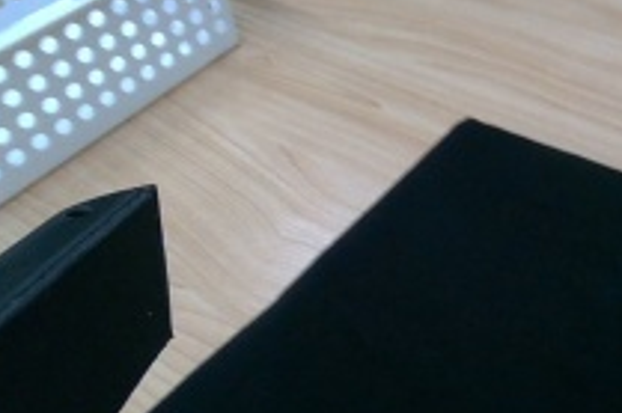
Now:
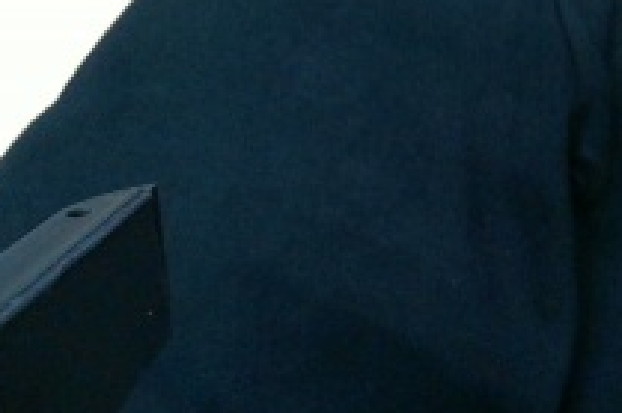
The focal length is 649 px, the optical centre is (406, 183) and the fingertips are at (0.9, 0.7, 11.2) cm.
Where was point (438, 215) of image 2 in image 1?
[604, 358]
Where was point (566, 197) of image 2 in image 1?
out of view
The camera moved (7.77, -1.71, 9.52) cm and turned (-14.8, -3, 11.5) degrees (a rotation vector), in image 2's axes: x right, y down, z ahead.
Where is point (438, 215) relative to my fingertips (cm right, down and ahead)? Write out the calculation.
Same point in image 1: (604, 358)
Lens distortion: small
With the camera's turn undone = (604, 358) rotated by (14.8, 3, -11.5) degrees = (650, 143)
Shift in x = 650 - 438 = 212 px
Pixels from centre = 650 - 406 = 244 px
Depth = (focal length × move right - pixels from centre × move ahead) / shift = (649 × 7.77 - 244 × 9.52) / 212 = (5042.73 - 2322.88) / 212 = 2719.85 / 212 = 12.8 cm
Right of the camera = (x - centre x) × depth / focal length = (438 - 406) × 12.8 / 649 = 0.6 cm
Down from the camera = (y - centre y) × depth / focal length = (215 - 183) × 12.8 / 649 = 0.6 cm
From the fingertips = (right, down, depth) - fingertips = (0.6, 0.6, 12.8) - (0.9, 0.7, 11.2) = (-0.3, -0.1, 1.6) cm
Between the fingers? maybe
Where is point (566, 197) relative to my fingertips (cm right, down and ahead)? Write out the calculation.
Same point in image 1: out of view, so can't triangulate
Depth ≈ 12.1 cm
Right of the camera = (x - centre x) × depth / focal length = (566 - 406) × 12.1 / 649 = 3.0 cm
Down from the camera = (y - centre y) × depth / focal length = (197 - 183) × 12.1 / 649 = 0.3 cm
From the fingertips = (right, down, depth) - fingertips = (3.0, 0.3, 12.1) - (0.9, 0.7, 11.2) = (2.1, -0.4, 0.9) cm
Between the fingers? maybe
